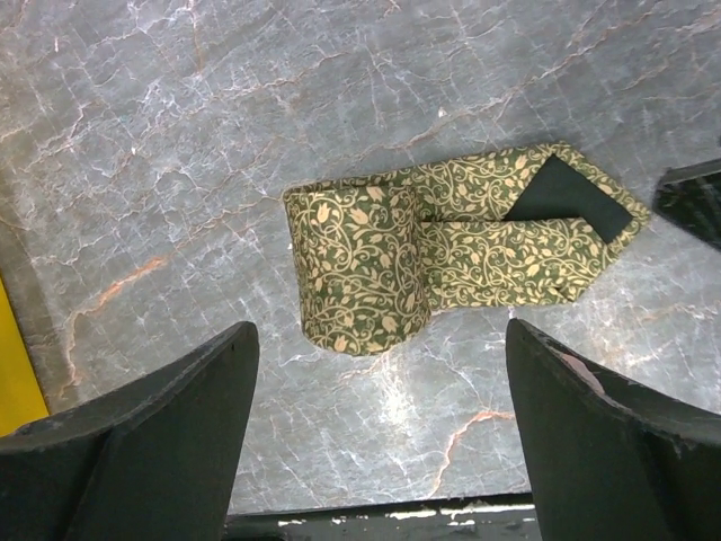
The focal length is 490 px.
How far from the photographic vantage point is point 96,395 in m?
0.317

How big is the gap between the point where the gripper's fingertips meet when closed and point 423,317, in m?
0.065

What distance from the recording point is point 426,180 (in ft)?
0.803

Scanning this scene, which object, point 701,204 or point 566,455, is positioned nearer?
point 566,455

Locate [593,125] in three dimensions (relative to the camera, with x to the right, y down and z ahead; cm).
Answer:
(11.3, -7.0, 23.0)

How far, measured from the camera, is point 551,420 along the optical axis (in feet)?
0.346

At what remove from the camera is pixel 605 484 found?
7.9 centimetres

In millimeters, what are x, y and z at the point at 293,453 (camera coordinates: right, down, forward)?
(-40, 110, 295)

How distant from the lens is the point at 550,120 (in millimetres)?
233

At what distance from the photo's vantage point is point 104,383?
314mm

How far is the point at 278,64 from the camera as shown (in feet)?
0.843

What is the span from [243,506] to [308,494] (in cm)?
4.5

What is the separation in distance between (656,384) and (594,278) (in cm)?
6.9

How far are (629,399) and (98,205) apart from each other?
29.7 cm

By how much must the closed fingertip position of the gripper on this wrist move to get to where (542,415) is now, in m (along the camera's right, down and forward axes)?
(0.036, 0.015, -0.038)

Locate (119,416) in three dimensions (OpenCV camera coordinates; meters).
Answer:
(-0.039, 0.024, 0.080)

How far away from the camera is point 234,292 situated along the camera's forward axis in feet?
0.933

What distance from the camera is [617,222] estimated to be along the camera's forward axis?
229mm

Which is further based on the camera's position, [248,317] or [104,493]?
[248,317]

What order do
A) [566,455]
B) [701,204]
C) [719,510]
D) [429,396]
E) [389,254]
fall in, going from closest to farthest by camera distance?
[719,510]
[566,455]
[701,204]
[389,254]
[429,396]

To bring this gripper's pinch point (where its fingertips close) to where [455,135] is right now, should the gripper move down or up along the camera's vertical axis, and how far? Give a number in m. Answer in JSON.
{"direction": "up", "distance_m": 0.087}

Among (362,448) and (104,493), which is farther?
(362,448)

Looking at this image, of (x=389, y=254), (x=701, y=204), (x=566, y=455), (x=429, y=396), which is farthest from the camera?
(x=429, y=396)

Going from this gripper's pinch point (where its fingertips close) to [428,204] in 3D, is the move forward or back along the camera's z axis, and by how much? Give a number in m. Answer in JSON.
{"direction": "forward", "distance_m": 0.098}

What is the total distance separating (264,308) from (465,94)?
0.159 m

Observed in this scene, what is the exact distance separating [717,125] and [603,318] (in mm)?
105

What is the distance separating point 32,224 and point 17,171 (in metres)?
0.032
